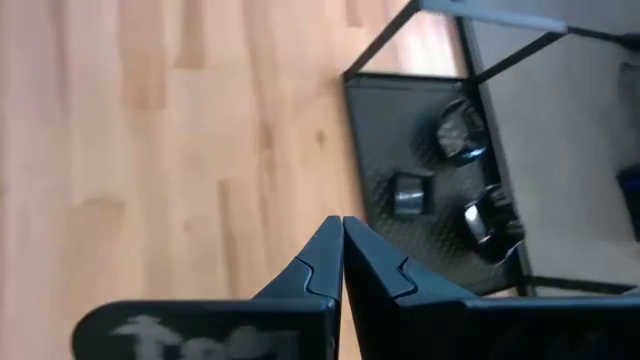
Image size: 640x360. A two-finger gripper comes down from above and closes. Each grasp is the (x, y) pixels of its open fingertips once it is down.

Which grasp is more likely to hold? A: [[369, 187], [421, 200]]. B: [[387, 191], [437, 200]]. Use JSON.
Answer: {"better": "B", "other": "finger_hits_object"}

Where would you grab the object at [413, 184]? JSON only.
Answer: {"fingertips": [[384, 193], [440, 197]]}

